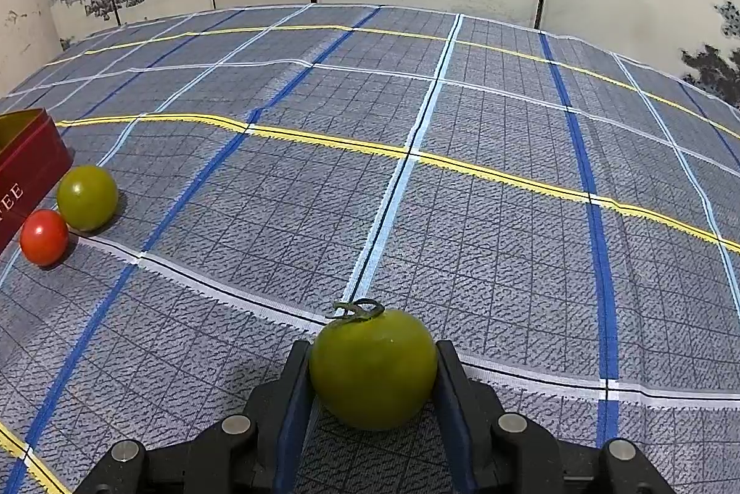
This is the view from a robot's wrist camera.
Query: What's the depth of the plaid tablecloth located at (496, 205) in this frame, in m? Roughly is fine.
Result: about 0.18 metres
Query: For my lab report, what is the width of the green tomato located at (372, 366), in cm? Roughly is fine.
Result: about 4 centimetres
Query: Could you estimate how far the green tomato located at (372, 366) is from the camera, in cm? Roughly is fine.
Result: about 10 centimetres
